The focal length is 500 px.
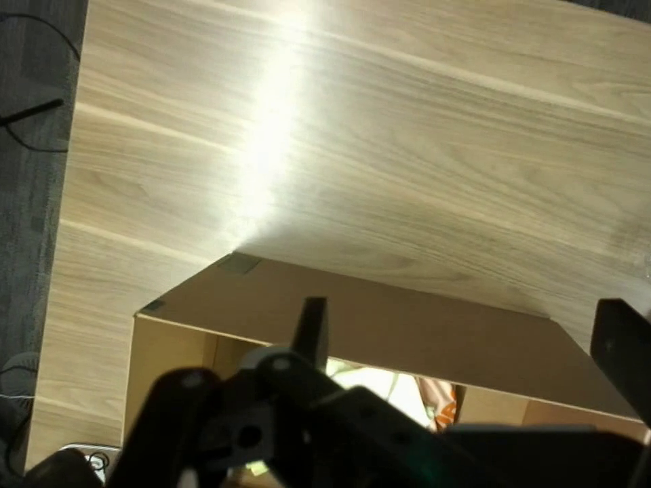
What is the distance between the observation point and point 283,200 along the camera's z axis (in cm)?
68.8

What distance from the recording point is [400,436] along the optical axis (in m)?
0.084

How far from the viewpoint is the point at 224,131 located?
2.237 feet

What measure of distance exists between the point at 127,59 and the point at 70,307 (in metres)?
0.362

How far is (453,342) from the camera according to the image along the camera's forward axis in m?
0.514

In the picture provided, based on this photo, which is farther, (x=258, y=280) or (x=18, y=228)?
(x=18, y=228)

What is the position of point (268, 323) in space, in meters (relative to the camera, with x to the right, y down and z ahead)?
(-0.053, 0.076, 0.477)

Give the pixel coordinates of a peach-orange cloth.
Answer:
(437, 395)

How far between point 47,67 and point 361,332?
1.358 m

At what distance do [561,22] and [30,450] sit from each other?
3.224 ft

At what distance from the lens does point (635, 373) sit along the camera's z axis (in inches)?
5.10

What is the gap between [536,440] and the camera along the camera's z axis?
9.0 centimetres

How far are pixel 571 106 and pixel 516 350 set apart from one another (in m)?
0.316

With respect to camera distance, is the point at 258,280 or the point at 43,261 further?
the point at 43,261

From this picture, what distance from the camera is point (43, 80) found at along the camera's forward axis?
144.8 cm

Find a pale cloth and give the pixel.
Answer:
(373, 381)

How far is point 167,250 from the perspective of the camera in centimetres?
72.7

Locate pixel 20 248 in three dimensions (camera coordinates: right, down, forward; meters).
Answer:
(-0.904, 0.013, 1.569)

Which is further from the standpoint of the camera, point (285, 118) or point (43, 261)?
point (43, 261)
